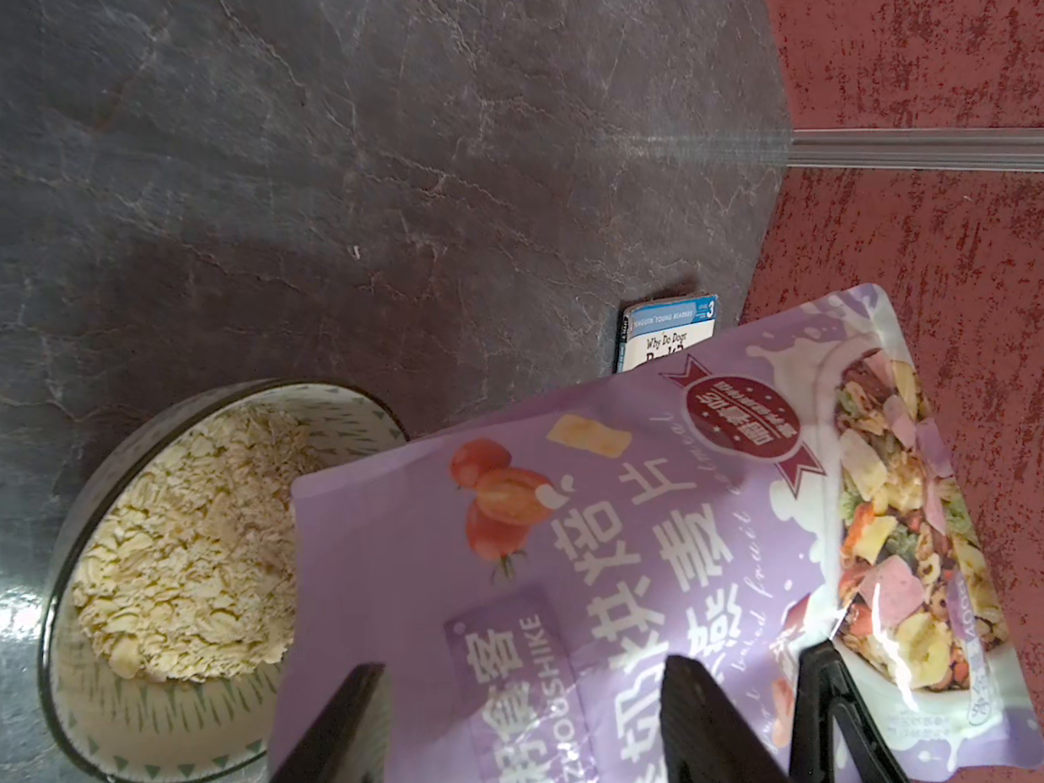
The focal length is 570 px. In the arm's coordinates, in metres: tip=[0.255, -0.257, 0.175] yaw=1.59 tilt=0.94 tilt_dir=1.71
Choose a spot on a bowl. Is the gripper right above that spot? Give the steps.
Bowl: at (116, 742)
Going straight down, the gripper lands at: (179, 460)
Gap right in the picture ≈ -0.035 m
Gap up in the picture ≈ -0.058 m
Picture right, in the arm's axes = (cos(yaw), sin(yaw)) = (cos(1.59), sin(1.59)) = (-0.019, 1.000)
Picture up, in the arm's axes = (-sin(yaw), cos(yaw)) = (-1.000, -0.019)
Move = gap right × picture right + gap up × picture up = -0.035 × (-0.019, 1.000) + (-0.058) × (-1.000, -0.019) = (0.059, -0.034) m
New position = tip + move = (0.255, -0.257) + (0.059, -0.034) = (0.314, -0.291) m
Distance to move = √(0.059² + (-0.034)²) = 0.068 m
Lined up (within 0.02 m)? 0.068 ≥ 0.02, so no
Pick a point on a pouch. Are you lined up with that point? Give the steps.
Pouch: at (644, 550)
Going straight down, the gripper lands at: (179, 460)
Gap right in the picture ≈ 0.060 m
Gap up in the picture ≈ -0.014 m
Picture right, in the arm's axes = (cos(yaw), sin(yaw)) = (cos(1.59), sin(1.59)) = (-0.019, 1.000)
Picture up, in the arm's axes = (-sin(yaw), cos(yaw)) = (-1.000, -0.019)
Move = gap right × picture right + gap up × picture up = 0.060 × (-0.019, 1.000) + (-0.014) × (-1.000, -0.019) = (0.013, 0.060) m
New position = tip + move = (0.255, -0.257) + (0.013, 0.060) = (0.268, -0.197) m
Distance to move = √(0.013² + 0.060²) = 0.061 m
Lined up (within 0.02 m)? 0.061 ≥ 0.02, so no
